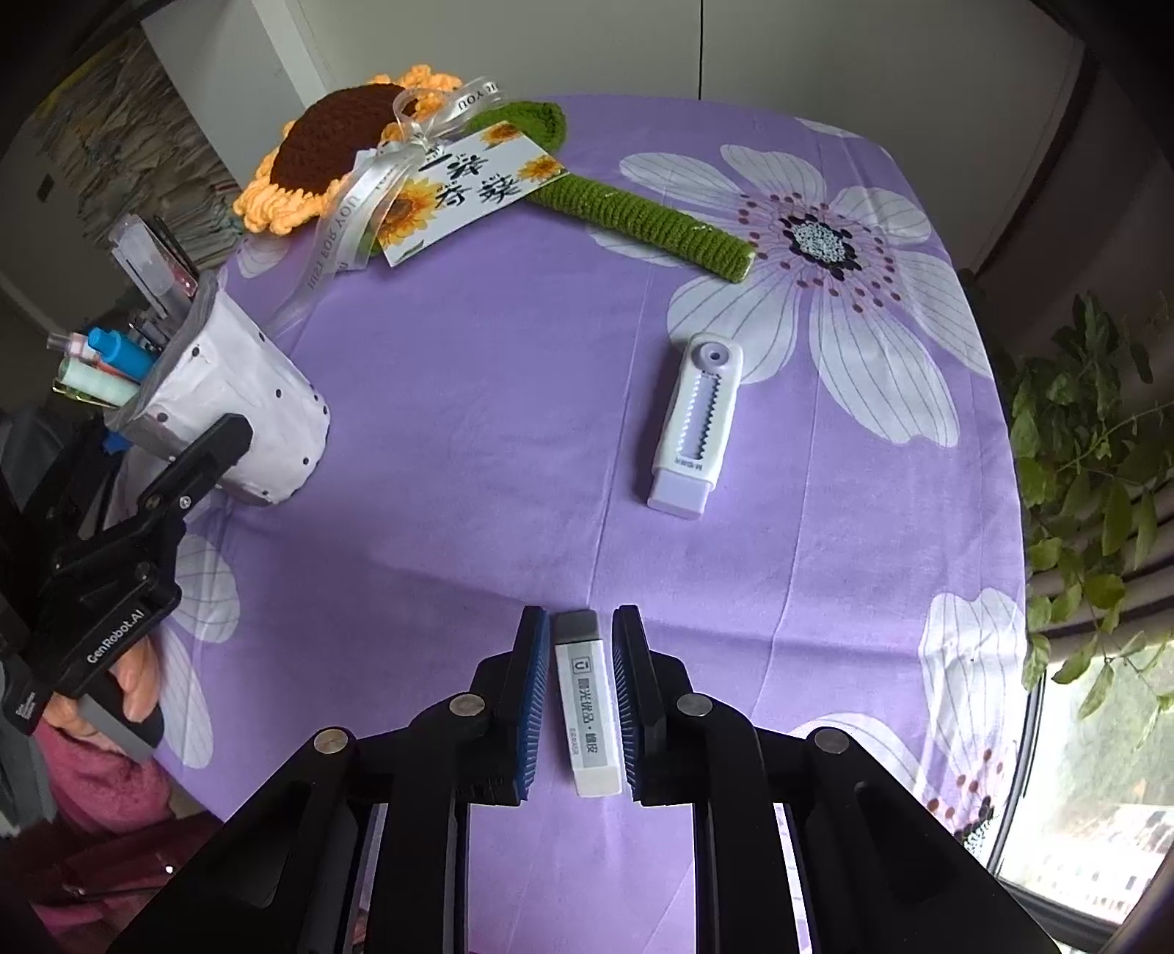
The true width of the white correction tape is 0.024 metres.
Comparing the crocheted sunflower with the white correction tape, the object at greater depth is the crocheted sunflower.
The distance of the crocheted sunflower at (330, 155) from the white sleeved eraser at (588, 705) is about 0.367 metres.
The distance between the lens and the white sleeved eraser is 0.138 metres.
